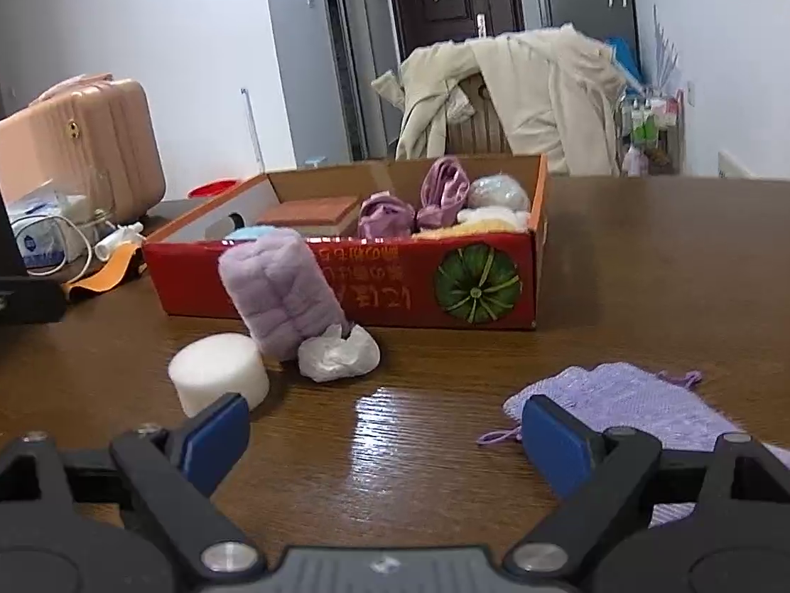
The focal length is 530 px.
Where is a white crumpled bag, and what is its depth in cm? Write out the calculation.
Location: (340, 355)
Edge pixels: (297, 358), (377, 345)
Size in the image = sqrt((377 - 297)^2 + (358 - 345)^2) = 81 px
True size ≈ 5.2 cm
Distance from the camera = focal length * true size / size in the image = 530 * 5.2 / 81 = 34.0 cm
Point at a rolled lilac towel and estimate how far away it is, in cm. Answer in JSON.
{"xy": [283, 298], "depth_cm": 32.3}
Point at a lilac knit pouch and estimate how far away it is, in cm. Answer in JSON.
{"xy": [656, 405], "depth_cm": 22.2}
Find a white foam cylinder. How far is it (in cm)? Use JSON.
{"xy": [219, 377], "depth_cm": 30.6}
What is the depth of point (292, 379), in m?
0.344
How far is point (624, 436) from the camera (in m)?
0.090
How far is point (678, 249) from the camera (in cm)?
43.4
